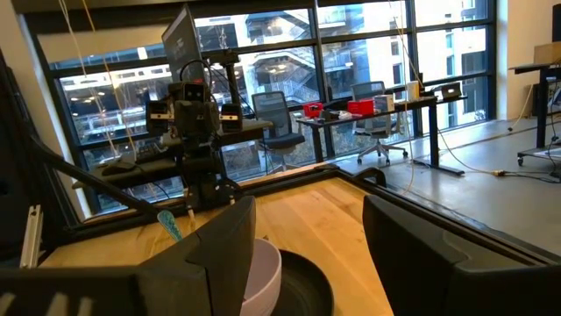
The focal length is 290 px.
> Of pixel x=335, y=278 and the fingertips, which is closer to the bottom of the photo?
pixel x=335, y=278
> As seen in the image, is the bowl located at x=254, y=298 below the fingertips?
yes
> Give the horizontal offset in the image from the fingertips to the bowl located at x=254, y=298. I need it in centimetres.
left by 4.1
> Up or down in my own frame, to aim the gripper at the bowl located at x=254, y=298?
down
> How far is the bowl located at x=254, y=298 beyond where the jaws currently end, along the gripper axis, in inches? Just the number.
4.5
